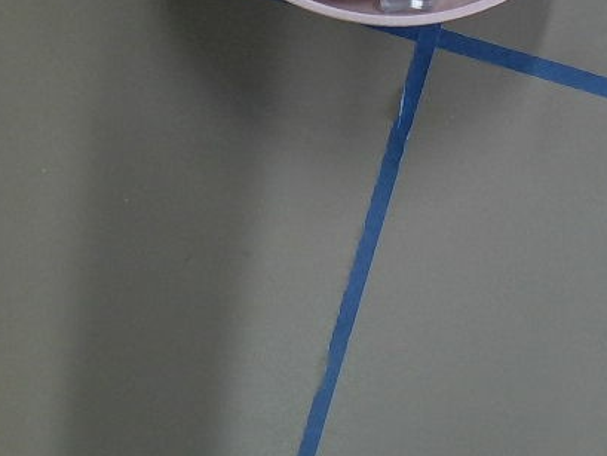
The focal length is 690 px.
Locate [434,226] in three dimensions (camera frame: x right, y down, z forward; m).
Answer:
(0.072, -0.001, 0.373)

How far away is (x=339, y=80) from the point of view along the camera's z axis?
36.6 centimetres

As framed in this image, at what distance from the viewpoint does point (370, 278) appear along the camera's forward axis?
1.246 feet

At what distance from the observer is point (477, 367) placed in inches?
15.03

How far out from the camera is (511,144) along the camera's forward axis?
1.191 ft

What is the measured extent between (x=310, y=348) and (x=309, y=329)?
11 millimetres

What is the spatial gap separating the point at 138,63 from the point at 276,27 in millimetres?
75

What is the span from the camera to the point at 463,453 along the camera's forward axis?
0.389 m

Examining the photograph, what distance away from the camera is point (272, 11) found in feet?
1.193

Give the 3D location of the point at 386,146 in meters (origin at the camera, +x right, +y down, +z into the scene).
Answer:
(0.045, -0.044, 0.368)

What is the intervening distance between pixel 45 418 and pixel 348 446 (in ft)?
0.572

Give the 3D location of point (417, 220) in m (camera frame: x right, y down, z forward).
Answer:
(0.063, -0.004, 0.373)

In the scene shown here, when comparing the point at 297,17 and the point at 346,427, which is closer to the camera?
the point at 297,17

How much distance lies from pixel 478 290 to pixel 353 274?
70 millimetres

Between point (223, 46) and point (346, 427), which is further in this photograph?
point (346, 427)

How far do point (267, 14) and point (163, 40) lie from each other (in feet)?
0.185

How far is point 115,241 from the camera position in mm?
388

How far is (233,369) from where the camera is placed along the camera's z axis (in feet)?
1.289

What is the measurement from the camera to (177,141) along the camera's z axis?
1.238ft

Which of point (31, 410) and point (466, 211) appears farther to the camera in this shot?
point (31, 410)

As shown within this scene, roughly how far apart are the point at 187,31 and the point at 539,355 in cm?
26.1
